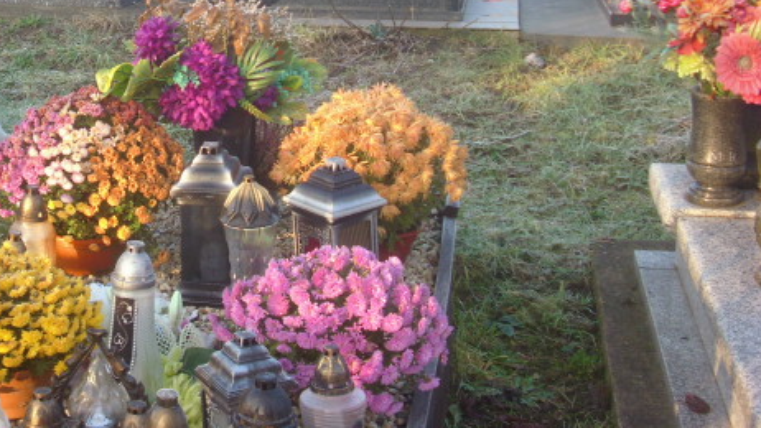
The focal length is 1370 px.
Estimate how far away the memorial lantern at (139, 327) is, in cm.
294.0
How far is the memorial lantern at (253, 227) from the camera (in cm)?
322.3
